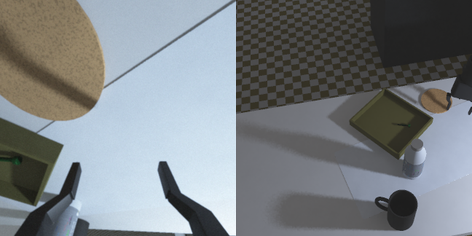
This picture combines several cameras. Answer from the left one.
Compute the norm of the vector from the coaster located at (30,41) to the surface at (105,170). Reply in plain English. The distance of the coaster located at (30,41) from the surface at (105,170) is about 6.1in.
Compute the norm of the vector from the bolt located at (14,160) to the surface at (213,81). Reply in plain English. The distance of the bolt located at (14,160) from the surface at (213,81) is about 8.9in.
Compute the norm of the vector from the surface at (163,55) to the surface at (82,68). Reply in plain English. The distance of the surface at (163,55) from the surface at (82,68) is about 2.1in.
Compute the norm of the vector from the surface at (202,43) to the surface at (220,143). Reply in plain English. The distance of the surface at (202,43) from the surface at (220,143) is about 3.6in.
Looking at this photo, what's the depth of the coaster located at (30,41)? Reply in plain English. The depth of the coaster located at (30,41) is 4.0in.
